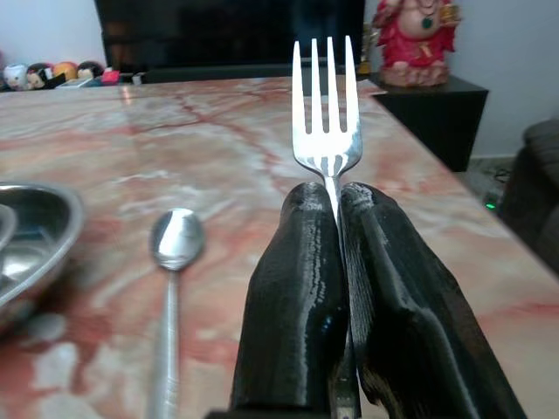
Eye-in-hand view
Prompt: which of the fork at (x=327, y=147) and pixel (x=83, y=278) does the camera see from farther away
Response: Pixel (x=83, y=278).

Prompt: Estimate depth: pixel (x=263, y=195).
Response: 13.2 in.

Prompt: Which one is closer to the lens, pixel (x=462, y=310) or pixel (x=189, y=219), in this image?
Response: Pixel (x=462, y=310).

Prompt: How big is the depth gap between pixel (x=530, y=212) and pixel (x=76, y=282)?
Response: 29.1 in.

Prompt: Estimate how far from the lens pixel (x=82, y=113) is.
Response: 25.0 in.

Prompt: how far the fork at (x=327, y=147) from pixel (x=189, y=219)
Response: 6.9 in.

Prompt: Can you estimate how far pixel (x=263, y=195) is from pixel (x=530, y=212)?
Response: 38.3 in.

